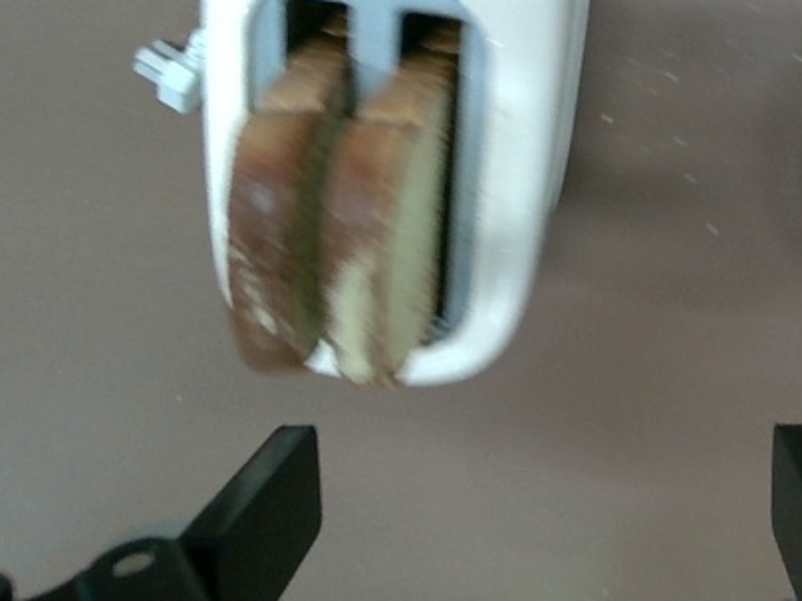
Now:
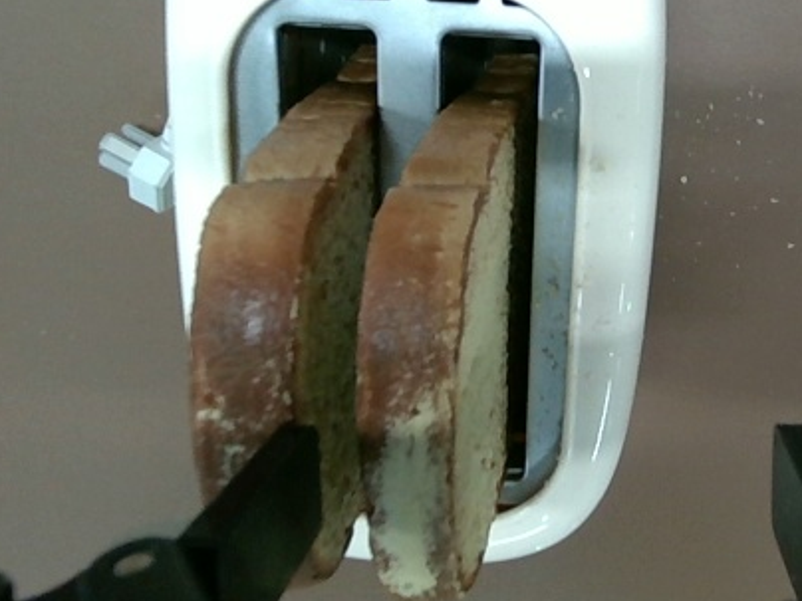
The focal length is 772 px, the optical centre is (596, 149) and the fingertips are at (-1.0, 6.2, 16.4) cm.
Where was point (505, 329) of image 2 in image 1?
[435, 221]
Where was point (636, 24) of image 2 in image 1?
[536, 15]
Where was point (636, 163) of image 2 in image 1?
[534, 112]
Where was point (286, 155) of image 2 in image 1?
[288, 93]
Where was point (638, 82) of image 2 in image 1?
[537, 54]
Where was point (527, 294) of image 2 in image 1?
[449, 198]
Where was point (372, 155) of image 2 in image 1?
[346, 93]
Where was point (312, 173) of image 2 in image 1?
[305, 108]
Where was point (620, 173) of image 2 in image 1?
[521, 118]
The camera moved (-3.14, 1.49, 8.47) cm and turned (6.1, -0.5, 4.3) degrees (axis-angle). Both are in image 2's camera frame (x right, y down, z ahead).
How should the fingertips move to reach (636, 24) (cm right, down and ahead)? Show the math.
Match in image 1: (536, 15)
Lens distortion: small
Without the rotation = (536, 15) rotated by (-6.1, 0.5, -4.3) degrees = (537, 103)
Shift in x = 537 - 636 = -99 px
Pixels from centre = 537 - 596 = -59 px
Depth = (focal length * move right - pixels from centre * move ahead) / shift = (772 * (-3.14) - (-59) * 8.47) / (-99) = (-2424.08 - (-499.73)) / (-99) = -1924.35 / (-99) = 19.4 cm
Right of the camera = (x - centre x) * depth / focal length = (636 - 596) * 19.4 / 772 = 1.0 cm
Down from the camera = (y - centre y) * depth / focal length = (24 - 149) * 19.4 / 772 = -3.1 cm
Offset = (right, down, depth) - fingertips = (1.0, -3.1, 19.4) - (-1.0, 6.2, 16.4) = (2.0, -9.3, 3.0) cm
Would closing now pinch that exact spot? no
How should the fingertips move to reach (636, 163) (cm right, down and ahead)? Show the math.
Match in image 1: (534, 112)
Lens distortion: small
Without the rotation = (534, 112) rotated by (-6.1, 0.5, -4.3) degrees = (541, 199)
Shift in x = 541 - 636 = -95 px
Pixels from centre = 541 - 596 = -55 px
Depth = (focal length * move right - pixels from centre * move ahead) / shift = (772 * (-3.14) - (-55) * 8.47) / (-95) = (-2424.08 - (-465.85)) / (-95) = -1958.23 / (-95) = 20.6 cm
Right of the camera = (x - centre x) * depth / focal length = (636 - 596) * 20.6 / 772 = 1.1 cm
Down from the camera = (y - centre y) * depth / focal length = (163 - 149) * 20.6 / 772 = 0.4 cm
Offset = (right, down, depth) - fingertips = (1.1, 0.4, 20.6) - (-1.0, 6.2, 16.4) = (2.1, -5.8, 4.2) cm
Would closing now pinch that exact spot? no
